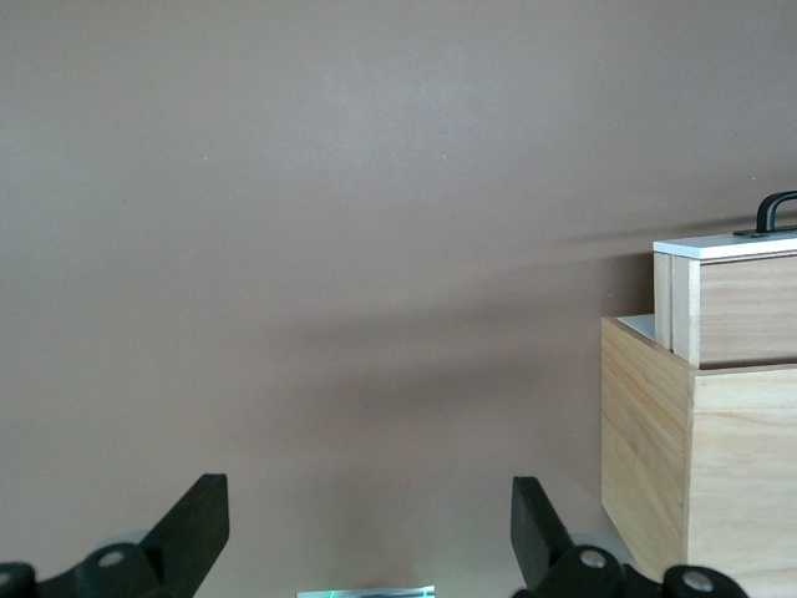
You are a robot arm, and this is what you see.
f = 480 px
* **hand lateral shift for the pulled-out drawer near (741, 305) (metres):** right by 0.326
* **hand lateral shift for the box near (696, 486) (metres):** right by 0.254
* **vertical aim offset for the box near (696, 486), gripper frame (metres):** down by 0.109
* **jaw tips to the box near (696, 486) forward along the tool axis (metres):** 0.225
* **EE-frame vertical error the pulled-out drawer near (741, 305) (metres):** up by 0.036
